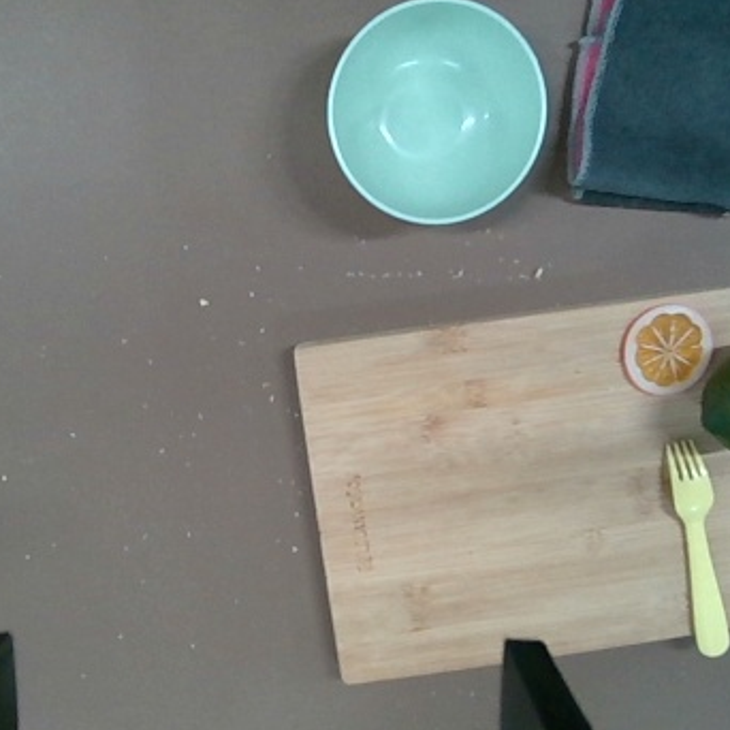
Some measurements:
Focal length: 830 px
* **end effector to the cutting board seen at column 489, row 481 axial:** 36.3 centimetres
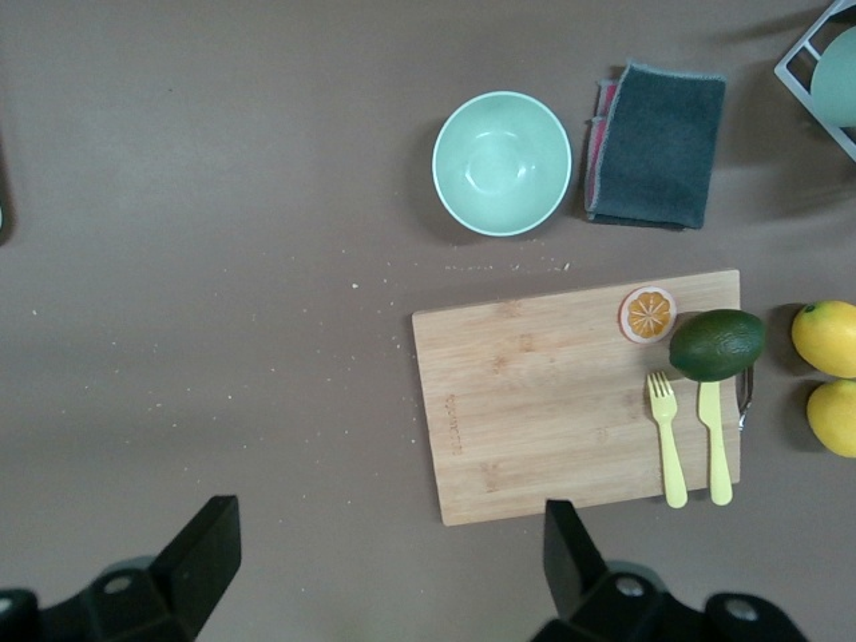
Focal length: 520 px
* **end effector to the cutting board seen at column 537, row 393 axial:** 36.0 centimetres
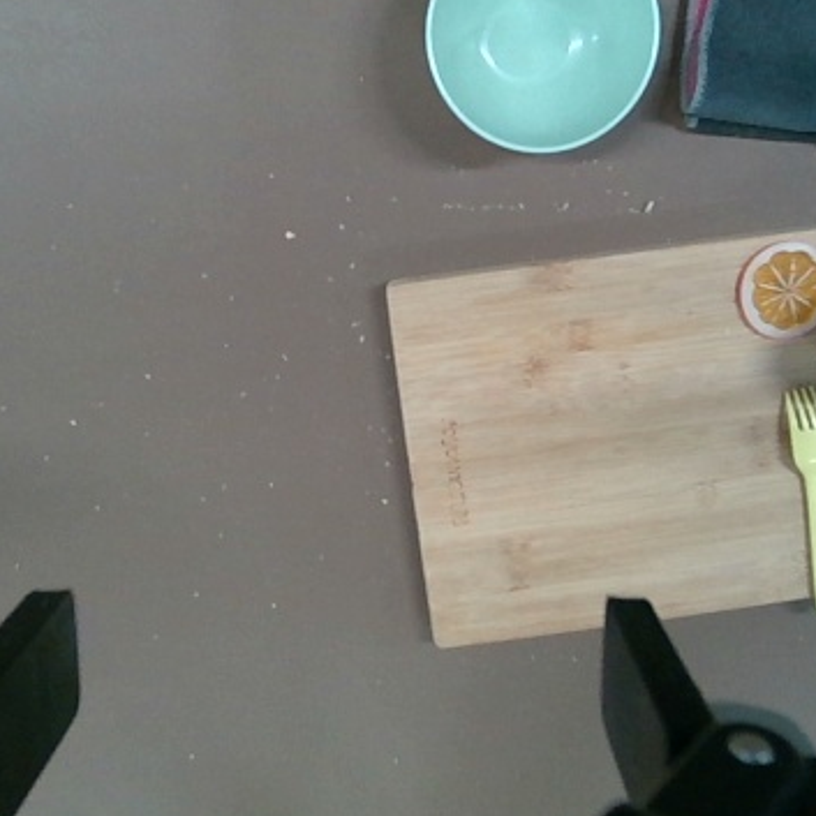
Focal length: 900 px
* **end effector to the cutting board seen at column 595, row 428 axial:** 36.7 centimetres
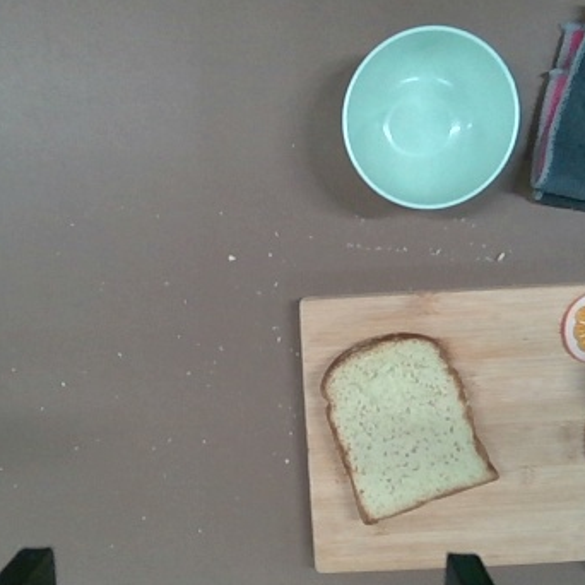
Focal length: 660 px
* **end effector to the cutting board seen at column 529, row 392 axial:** 36.1 centimetres
